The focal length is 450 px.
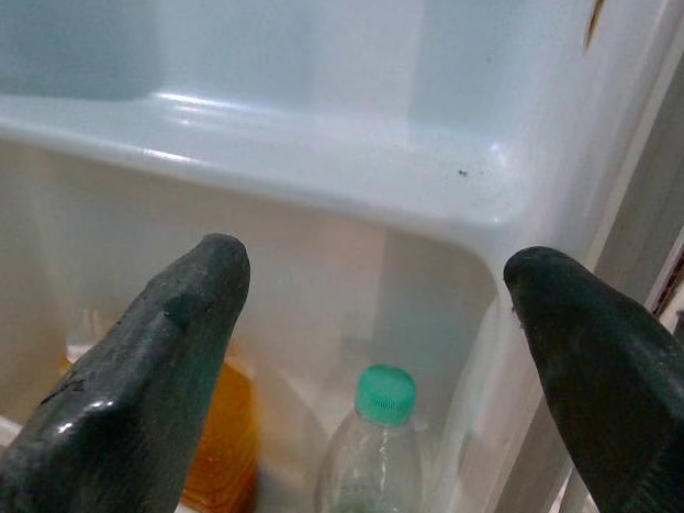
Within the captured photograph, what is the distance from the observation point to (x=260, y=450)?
0.323 m

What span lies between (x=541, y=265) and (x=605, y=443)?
0.116ft

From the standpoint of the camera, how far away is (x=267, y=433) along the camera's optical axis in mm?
311

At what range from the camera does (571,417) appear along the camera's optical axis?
7.8 cm

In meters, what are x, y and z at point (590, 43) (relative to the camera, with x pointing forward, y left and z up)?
(0.113, -0.064, 0.055)

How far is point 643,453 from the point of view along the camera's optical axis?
2.42 inches

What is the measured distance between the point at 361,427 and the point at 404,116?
0.172 m

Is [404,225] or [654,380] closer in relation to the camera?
[654,380]

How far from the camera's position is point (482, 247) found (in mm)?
130

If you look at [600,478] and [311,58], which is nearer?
[600,478]

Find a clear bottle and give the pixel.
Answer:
(369, 454)

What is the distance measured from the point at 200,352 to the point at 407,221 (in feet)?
0.278

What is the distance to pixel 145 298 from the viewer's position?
0.070 metres

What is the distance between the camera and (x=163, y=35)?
0.210 m

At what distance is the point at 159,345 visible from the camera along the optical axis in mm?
61

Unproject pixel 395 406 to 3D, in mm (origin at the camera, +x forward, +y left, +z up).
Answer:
(226, -27, -77)

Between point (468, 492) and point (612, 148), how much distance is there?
14.8 cm

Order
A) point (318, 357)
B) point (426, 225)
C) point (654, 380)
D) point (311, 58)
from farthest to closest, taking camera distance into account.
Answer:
point (318, 357), point (311, 58), point (426, 225), point (654, 380)
